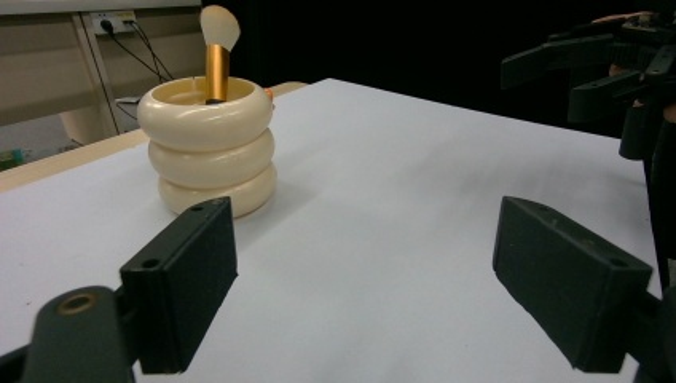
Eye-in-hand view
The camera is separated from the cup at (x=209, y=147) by 25 cm.
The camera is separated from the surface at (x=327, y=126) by 48 cm.
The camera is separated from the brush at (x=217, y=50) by 29 cm.
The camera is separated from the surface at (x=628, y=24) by 26 cm.
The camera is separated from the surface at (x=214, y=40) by 29 cm.
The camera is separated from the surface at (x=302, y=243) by 28 cm.
